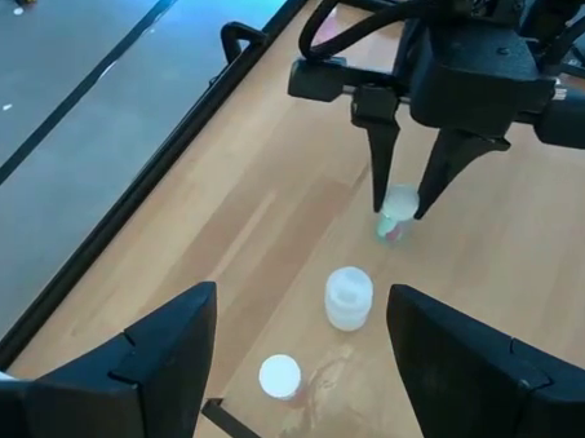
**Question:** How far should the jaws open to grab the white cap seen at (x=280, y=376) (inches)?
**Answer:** Approximately 1.0 inches.

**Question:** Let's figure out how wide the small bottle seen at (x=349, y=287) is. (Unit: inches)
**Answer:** Close to 1.2 inches.

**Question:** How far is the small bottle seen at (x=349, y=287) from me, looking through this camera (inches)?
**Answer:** It's roughly 11.0 inches from the lens.

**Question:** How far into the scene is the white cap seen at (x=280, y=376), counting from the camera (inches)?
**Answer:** 10.3 inches.

